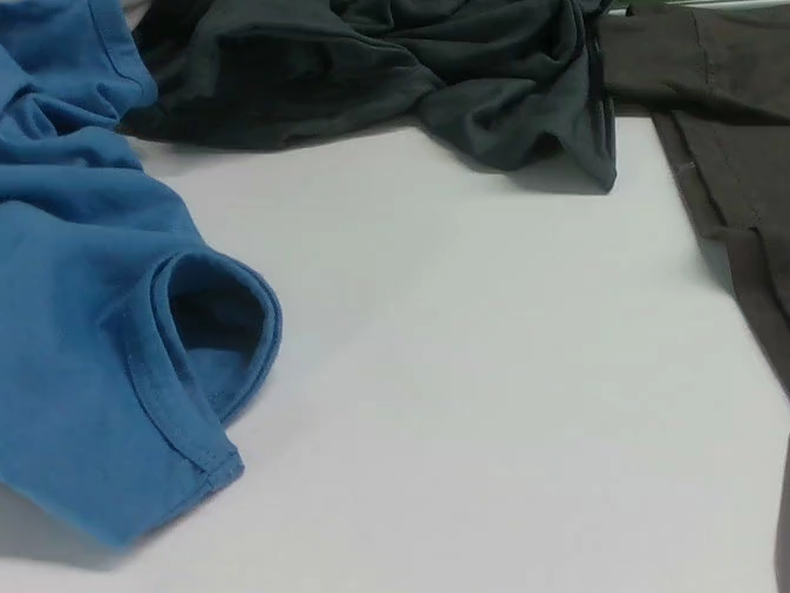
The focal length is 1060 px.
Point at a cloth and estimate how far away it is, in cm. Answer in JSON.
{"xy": [311, 45], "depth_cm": 48.6}
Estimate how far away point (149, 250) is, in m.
0.356
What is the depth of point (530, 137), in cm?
46.6
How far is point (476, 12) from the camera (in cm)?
51.9
